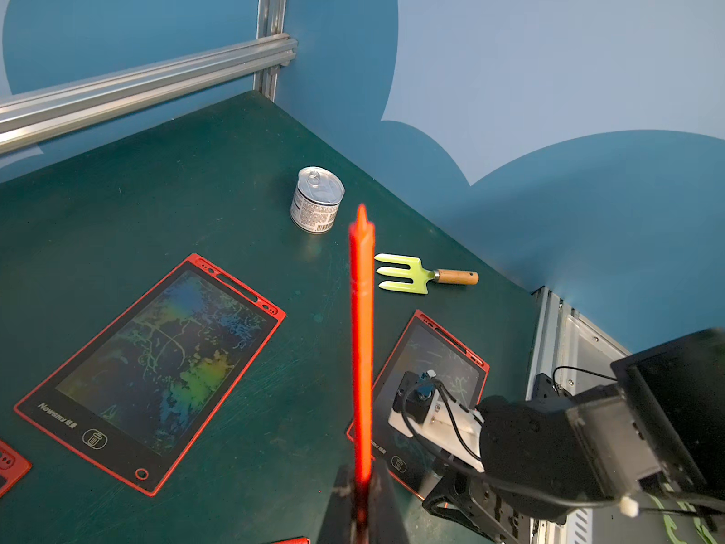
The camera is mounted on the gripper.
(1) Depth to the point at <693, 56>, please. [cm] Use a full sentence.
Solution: From the viewpoint of this photo, the point at <693, 56> is 40.7 centimeters away.
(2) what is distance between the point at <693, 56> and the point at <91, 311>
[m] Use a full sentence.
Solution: The Euclidean distance from the point at <693, 56> to the point at <91, 311> measures 0.762 meters.
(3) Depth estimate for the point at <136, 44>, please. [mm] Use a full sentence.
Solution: The distance between the lens and the point at <136, 44> is 424 millimeters.
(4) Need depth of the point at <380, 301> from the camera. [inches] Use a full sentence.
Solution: The distance between the lens and the point at <380, 301> is 18.3 inches.
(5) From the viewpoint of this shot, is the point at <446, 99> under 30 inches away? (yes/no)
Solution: Yes
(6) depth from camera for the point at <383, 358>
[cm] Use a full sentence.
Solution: In camera coordinates, the point at <383, 358> has a depth of 41.2 centimeters.
